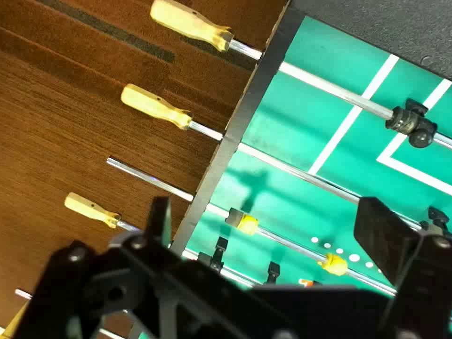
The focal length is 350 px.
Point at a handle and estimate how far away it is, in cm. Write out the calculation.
Position in the image: (139, 98)
Edges: (123, 91), (190, 122)
Span in the image = √((190 − 123)² + (122 − 91)²) = 74 px
Actual span ≈ 12.5 cm
Depth = focal length × actual span ÷ span in the image = 350 × 12.5 ÷ 74 = 59.1 cm
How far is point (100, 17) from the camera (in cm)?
136.8
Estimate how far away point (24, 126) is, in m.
1.74
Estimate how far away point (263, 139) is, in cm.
66.9
